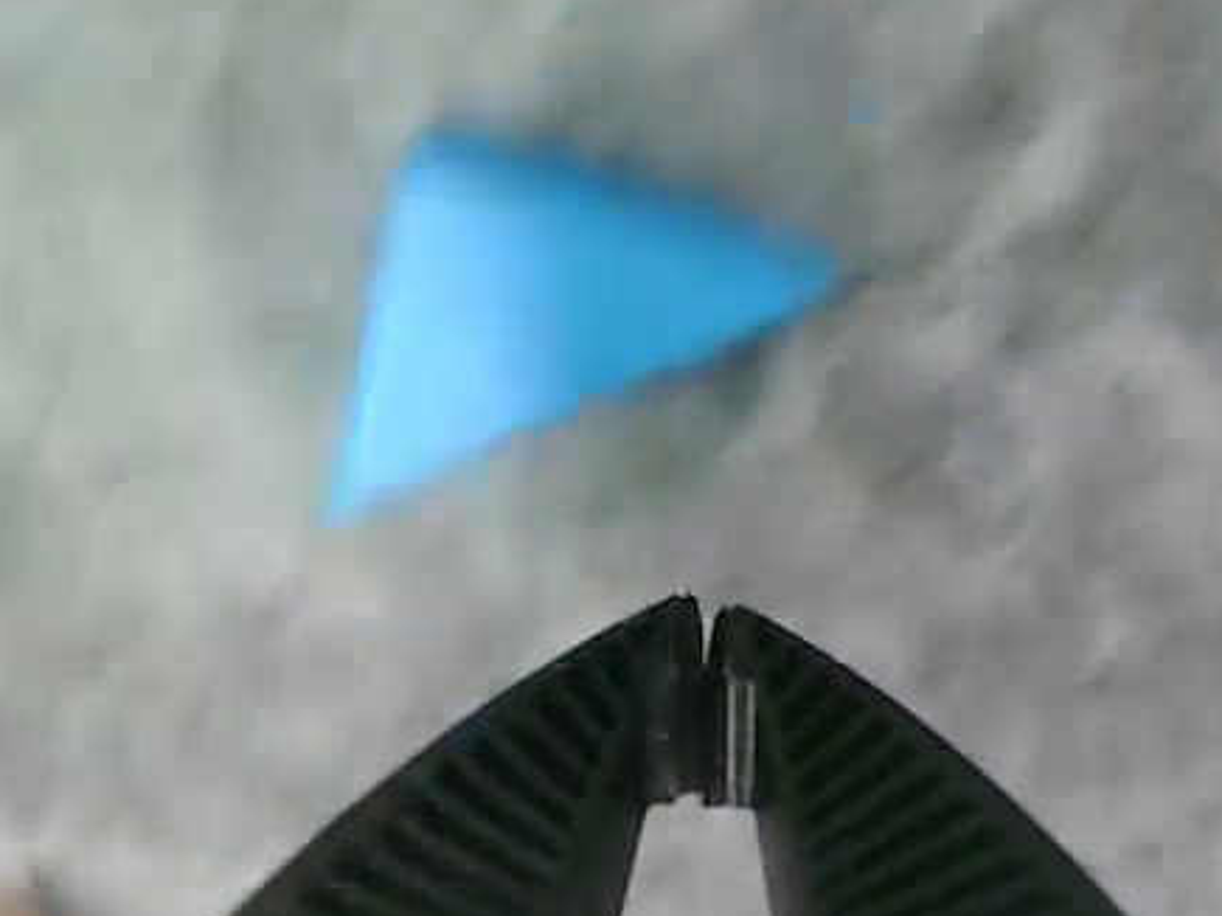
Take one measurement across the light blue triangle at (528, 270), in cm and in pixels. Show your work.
True span ~ 2.5 cm
Edge pixels: (468, 134), (585, 398)
Span in pixels = sqrt((585 - 468)**2 + (398 - 134)**2) = 289 px
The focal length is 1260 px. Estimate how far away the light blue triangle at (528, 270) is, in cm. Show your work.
Distance from the camera = focal length * true span / span in pixels = 1260 * 2.5 / 289 = 10.9 cm
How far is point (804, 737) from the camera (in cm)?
10.8
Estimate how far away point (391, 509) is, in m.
0.123
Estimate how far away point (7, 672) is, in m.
0.135
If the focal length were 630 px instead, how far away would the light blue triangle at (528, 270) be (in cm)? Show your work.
Distance from the camera = focal length * true span / span in pixels = 630 * 2.5 / 289 = 5.4 cm
